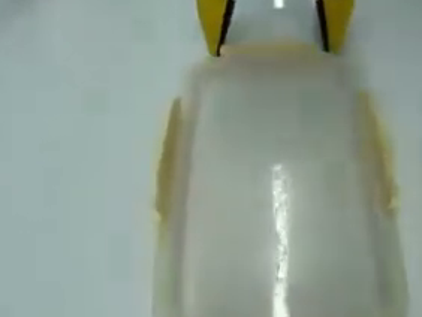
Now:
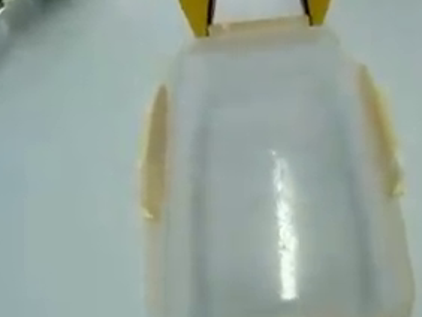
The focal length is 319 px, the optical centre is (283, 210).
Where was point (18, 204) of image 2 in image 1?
[80, 8]
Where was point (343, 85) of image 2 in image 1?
out of view
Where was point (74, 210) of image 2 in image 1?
out of view
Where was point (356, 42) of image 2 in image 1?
out of view
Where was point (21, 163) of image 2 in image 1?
out of view
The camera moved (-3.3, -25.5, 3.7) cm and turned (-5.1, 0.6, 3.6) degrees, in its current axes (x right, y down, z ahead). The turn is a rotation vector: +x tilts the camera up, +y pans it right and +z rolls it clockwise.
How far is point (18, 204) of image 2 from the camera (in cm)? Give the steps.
Match in image 1: (80, 8)
Lens distortion: too large to triangulate
Depth ≈ 21.4 cm
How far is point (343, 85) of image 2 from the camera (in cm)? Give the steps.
Match in image 1: out of view, so can't triangulate
Depth ≈ 22.9 cm
